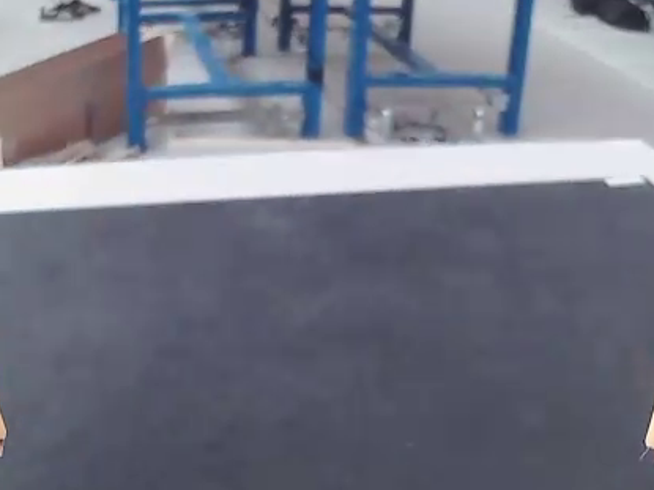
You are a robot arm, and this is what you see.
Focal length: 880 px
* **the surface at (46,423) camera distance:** 60.5 cm
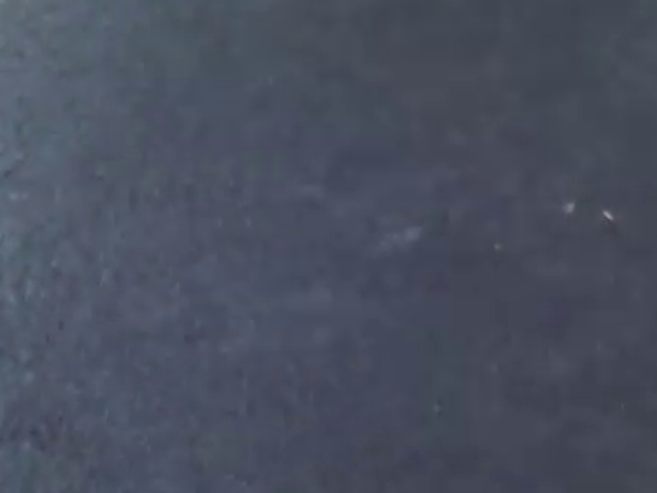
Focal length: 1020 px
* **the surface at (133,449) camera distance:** 36.7 cm
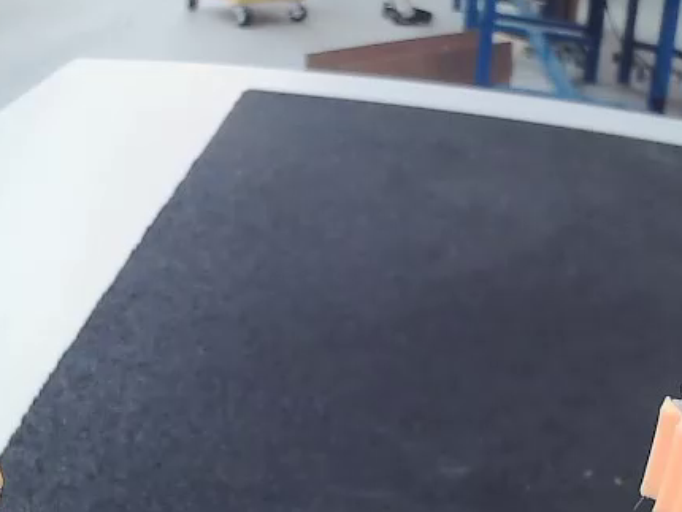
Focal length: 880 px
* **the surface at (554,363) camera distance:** 50.6 cm
